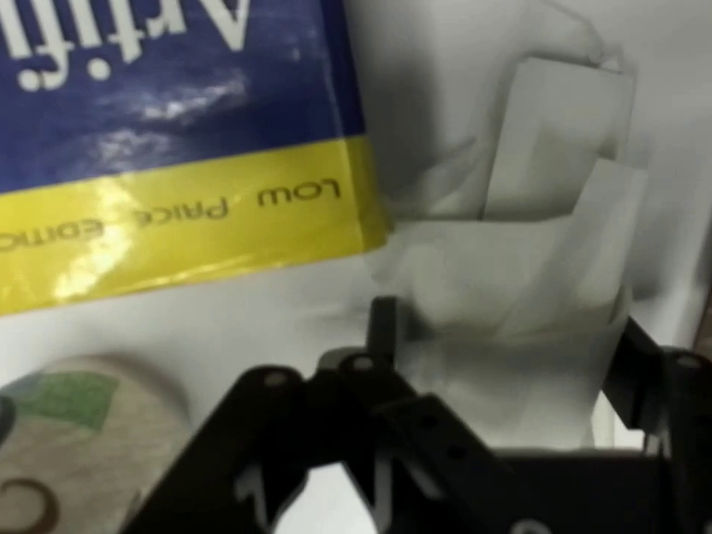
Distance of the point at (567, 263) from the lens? 0.140 m
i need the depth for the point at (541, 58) 0.144 m
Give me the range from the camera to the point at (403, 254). 0.152 m
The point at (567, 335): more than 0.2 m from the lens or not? Nope
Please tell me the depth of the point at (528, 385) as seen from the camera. 0.145 m
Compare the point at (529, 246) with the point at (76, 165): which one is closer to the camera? The point at (76, 165)
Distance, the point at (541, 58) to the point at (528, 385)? 0.089 m
